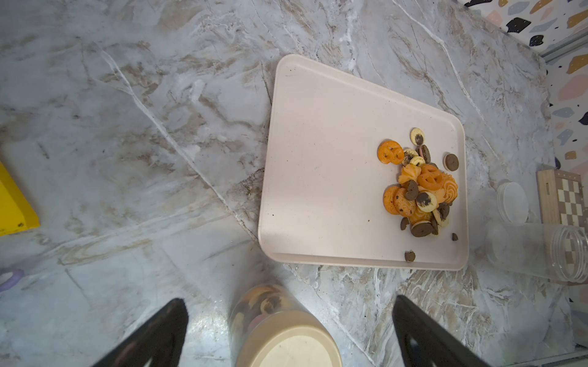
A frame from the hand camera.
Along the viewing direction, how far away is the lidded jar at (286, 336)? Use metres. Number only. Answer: 0.149
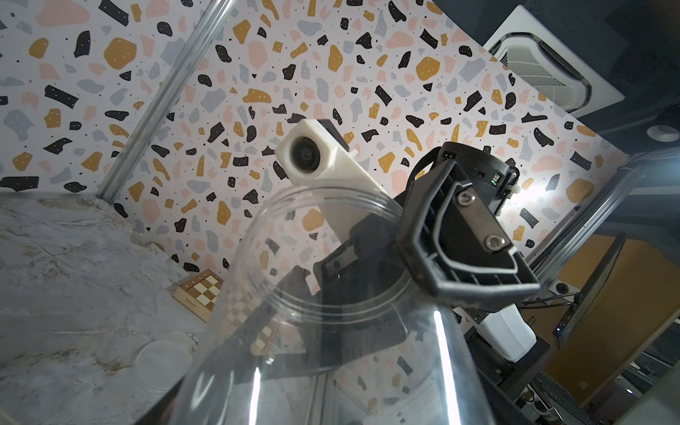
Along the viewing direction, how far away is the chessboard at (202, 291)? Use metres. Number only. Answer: 0.552
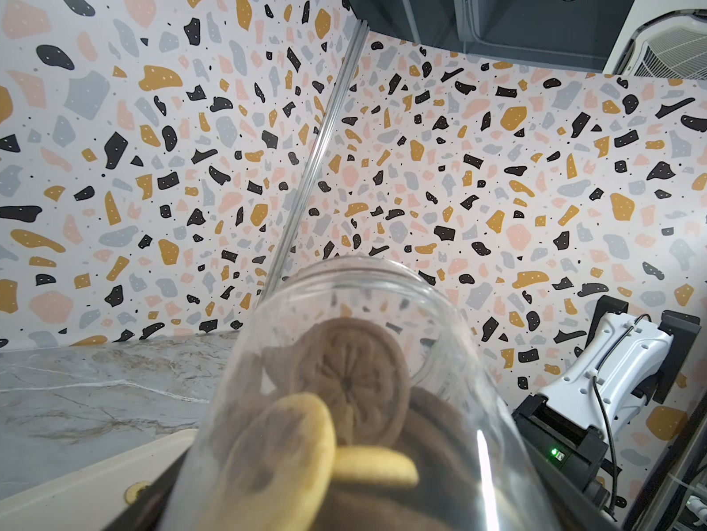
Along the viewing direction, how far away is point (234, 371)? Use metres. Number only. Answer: 0.067
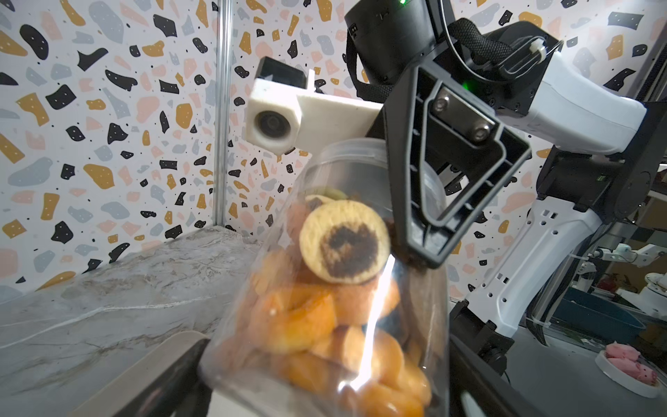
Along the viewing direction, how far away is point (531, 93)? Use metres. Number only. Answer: 0.197
